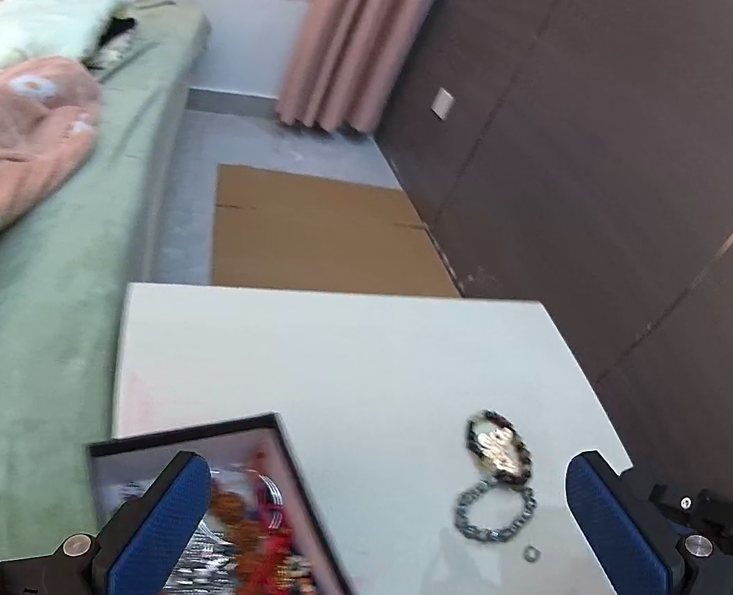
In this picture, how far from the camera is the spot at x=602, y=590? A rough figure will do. 9 inches
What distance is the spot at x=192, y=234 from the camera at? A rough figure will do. 41 inches
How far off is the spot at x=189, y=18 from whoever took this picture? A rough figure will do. 39 inches
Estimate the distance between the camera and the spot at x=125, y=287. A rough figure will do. 13 inches
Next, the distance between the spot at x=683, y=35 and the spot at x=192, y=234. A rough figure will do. 48 inches
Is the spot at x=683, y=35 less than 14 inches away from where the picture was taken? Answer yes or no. no
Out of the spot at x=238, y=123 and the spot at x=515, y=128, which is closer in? the spot at x=515, y=128
